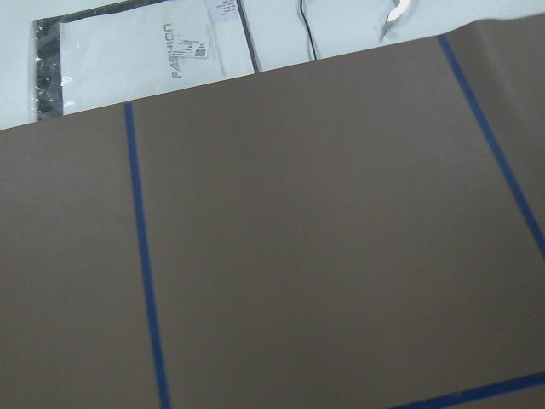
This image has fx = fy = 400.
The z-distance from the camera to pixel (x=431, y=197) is 422 millimetres.
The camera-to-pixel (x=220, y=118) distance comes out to 474 millimetres.
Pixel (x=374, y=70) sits 481 millimetres from the camera.
